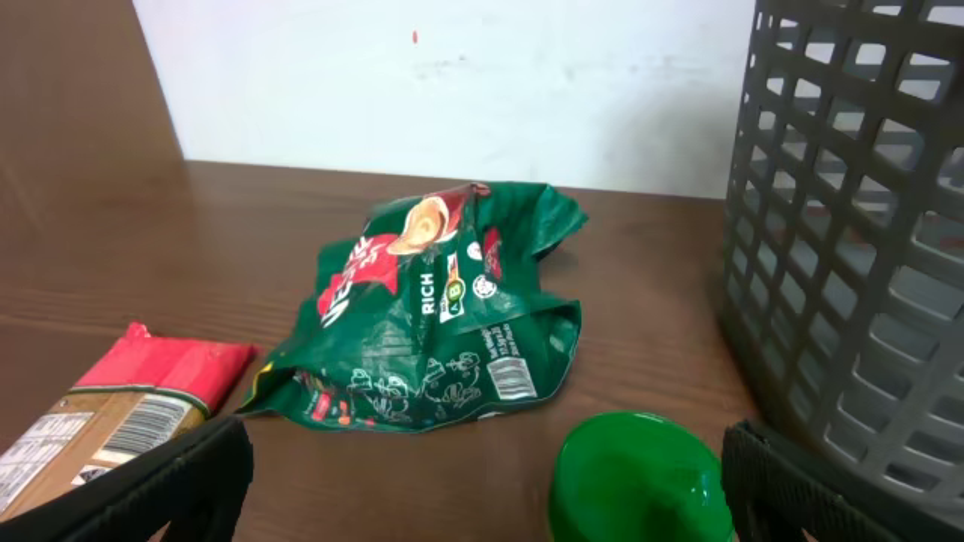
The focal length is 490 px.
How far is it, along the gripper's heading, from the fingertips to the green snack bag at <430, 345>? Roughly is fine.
Roughly 16 cm.
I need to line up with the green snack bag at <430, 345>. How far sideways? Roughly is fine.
Left 3 cm.
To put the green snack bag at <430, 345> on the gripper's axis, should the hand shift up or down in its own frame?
Down.
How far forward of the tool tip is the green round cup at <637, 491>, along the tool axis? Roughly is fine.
Roughly 6 cm.
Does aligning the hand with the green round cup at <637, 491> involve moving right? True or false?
True.
